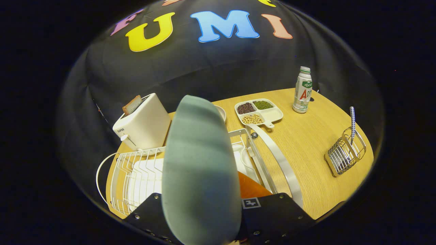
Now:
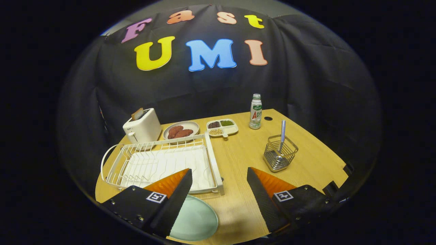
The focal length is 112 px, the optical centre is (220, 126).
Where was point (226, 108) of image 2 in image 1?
[252, 86]
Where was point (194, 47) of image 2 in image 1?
[202, 17]
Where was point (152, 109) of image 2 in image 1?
[152, 95]
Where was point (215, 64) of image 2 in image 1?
[232, 34]
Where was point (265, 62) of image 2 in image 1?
[290, 36]
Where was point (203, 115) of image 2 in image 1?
[225, 95]
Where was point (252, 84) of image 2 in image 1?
[281, 57]
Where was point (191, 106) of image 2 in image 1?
[207, 85]
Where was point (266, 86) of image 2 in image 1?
[296, 61]
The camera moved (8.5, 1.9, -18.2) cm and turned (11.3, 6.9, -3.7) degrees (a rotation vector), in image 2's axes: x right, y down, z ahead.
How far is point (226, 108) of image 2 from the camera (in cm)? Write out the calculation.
Same point in image 1: (252, 86)
Lens distortion: too large to triangulate
Depth by eye ≈ 85.4 cm
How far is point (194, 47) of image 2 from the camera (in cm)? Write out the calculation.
Same point in image 1: (202, 17)
Lens distortion: too large to triangulate
Depth by eye ≈ 59.0 cm
